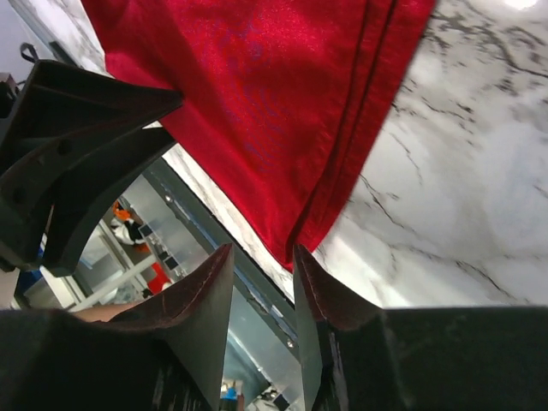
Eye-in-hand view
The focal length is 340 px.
Say how far the tool tip is from the napkin at pixel [274, 94]. Use m. Number only.

0.068

